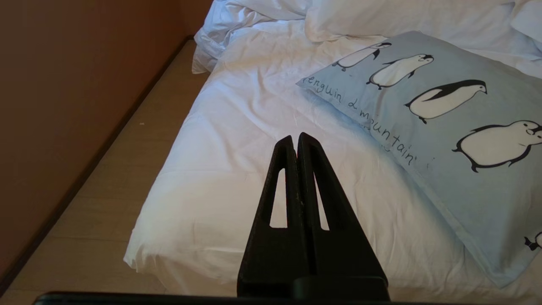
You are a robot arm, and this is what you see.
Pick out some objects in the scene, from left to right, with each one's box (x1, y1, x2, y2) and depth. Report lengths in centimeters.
1. white blanket: [124, 20, 542, 304], 47.8 cm
2. blue penguin pillow: [297, 32, 542, 287], 43.0 cm
3. white pillow: [305, 0, 542, 60], 85.5 cm

